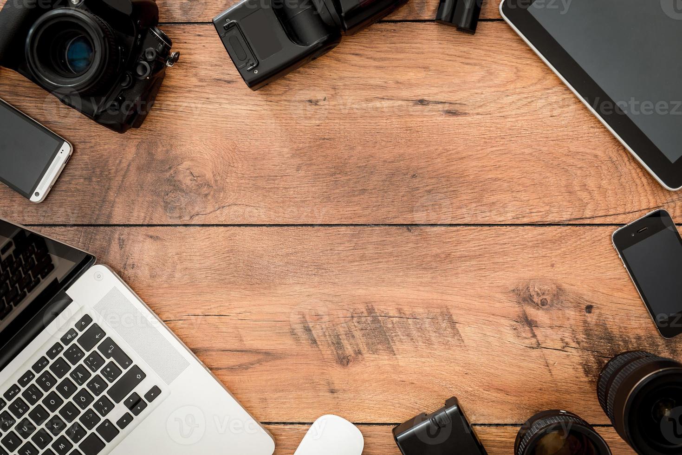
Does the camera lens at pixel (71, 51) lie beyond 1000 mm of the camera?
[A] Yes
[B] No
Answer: B
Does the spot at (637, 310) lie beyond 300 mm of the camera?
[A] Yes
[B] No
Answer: A
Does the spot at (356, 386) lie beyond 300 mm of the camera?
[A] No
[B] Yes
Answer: B
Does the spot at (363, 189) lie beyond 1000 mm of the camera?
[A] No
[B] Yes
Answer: A
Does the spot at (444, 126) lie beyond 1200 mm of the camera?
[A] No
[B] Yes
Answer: A
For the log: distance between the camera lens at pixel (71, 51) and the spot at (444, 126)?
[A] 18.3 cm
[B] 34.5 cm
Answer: B
